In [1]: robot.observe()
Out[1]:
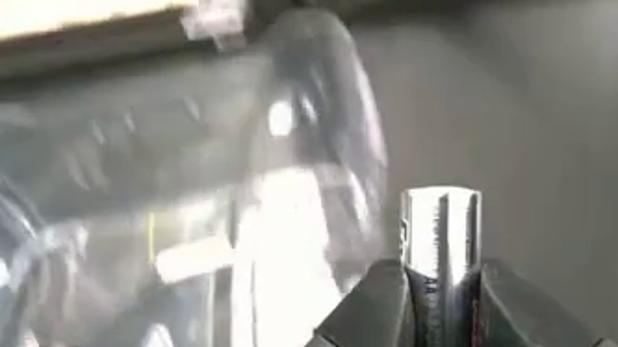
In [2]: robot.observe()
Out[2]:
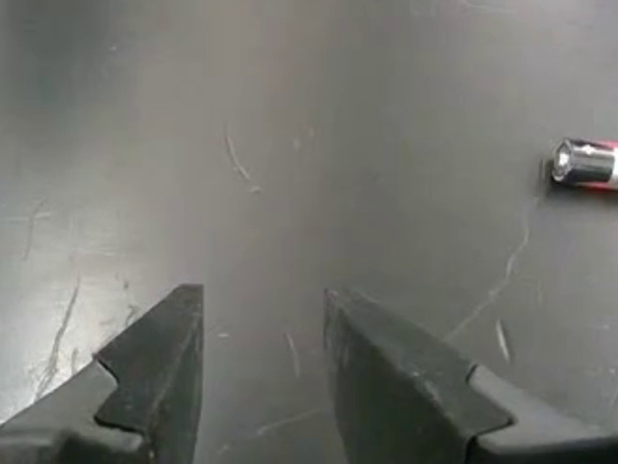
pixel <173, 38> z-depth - 9.1 inches.
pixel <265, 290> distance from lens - 7.8 inches.
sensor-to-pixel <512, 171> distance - 8.8 inches.
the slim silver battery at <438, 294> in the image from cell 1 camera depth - 3.6 inches.
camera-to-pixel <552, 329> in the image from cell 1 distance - 2.9 inches.
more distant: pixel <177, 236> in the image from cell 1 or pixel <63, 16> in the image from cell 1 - Pixel <63, 16> in the image from cell 1.
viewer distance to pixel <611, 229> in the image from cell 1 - 13.0 inches.
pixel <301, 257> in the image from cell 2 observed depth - 8.0 inches.
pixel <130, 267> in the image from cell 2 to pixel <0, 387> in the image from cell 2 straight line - 2.2 inches.
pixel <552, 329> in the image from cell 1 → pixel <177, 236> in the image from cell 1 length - 14.1 inches.
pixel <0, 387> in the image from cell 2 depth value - 7.0 inches.
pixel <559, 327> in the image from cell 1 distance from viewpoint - 2.9 inches.
